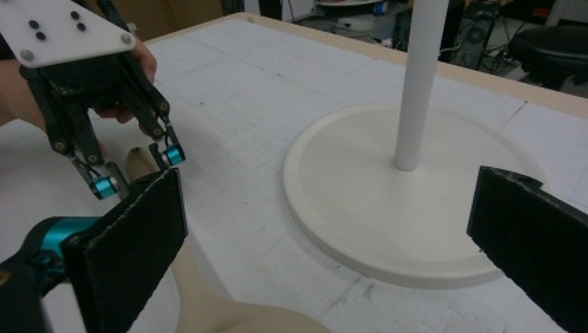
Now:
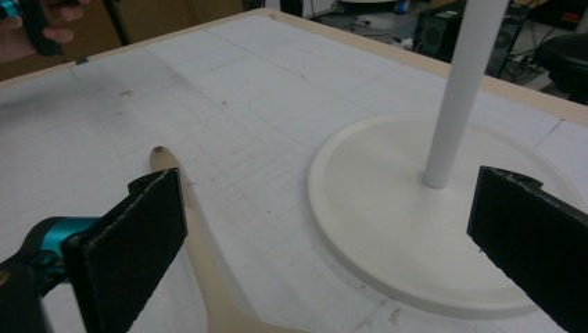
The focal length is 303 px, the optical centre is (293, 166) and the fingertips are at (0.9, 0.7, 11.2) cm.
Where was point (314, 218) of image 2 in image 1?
[289, 206]
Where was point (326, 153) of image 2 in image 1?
[301, 144]
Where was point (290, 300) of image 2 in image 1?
[267, 285]
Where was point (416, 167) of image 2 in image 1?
[387, 152]
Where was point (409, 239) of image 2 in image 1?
[382, 219]
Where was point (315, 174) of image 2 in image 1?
[290, 163]
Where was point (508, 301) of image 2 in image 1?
[475, 269]
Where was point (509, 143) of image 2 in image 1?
[477, 126]
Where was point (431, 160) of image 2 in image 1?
[400, 144]
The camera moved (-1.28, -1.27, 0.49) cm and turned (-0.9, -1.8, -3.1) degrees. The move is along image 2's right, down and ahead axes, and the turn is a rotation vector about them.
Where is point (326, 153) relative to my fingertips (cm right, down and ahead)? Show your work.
Same point in image 1: (301, 144)
Lens distortion: small
Without the rotation = (301, 144) rotated by (0.9, 1.8, 3.1) degrees = (312, 140)
Disparity in x = 312 − 326 = -14 px
Pixels from centre = 312 − 293 = 19 px
Depth = (focal length × move right − pixels from centre × move ahead) / disparity = (303 × (-1.28) − 19 × 0.49) / (-14) = (-387.84 − 9.31) / (-14) = -397.15 / (-14) = 28.4 cm
Right of the camera = (x − centre x) × depth / focal length = (326 − 293) × 28.4 / 303 = 3.1 cm
Down from the camera = (y − centre y) × depth / focal length = (153 − 166) × 28.4 / 303 = -1.2 cm
From the fingertips = (right, down, depth) − fingertips = (3.1, -1.2, 28.4) − (0.9, 0.7, 11.2) = (2.2, -1.9, 17.2) cm
Is that point where the fingertips would close? no
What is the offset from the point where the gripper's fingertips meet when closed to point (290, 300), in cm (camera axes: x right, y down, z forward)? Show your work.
Same point in image 1: (267, 285)
Lens distortion: small
Without the rotation = (267, 285) rotated by (0.9, 1.8, 3.1) degrees = (270, 278)
Disparity in y = 278 − 300 = -22 px
Pixels from centre = 278 − 166 = 112 px
Depth = (focal length × move down − pixels from centre × move ahead) / disparity = (303 × (-1.27) − 112 × 0.49) / (-22) = (-384.81 − 54.88) / (-22) = -439.69 / (-22) = 20.0 cm
Right of the camera = (x − centre x) × depth / focal length = (290 − 293) × 20.0 / 303 = -0.2 cm
Down from the camera = (y − centre y) × depth / focal length = (300 − 166) × 20.0 / 303 = 8.8 cm
From the fingertips = (right, down, depth) − fingertips = (-0.2, 8.8, 20.0) − (0.9, 0.7, 11.2) = (-1.1, 8.1, 8.8) cm
Is that point where the fingertips would close? no
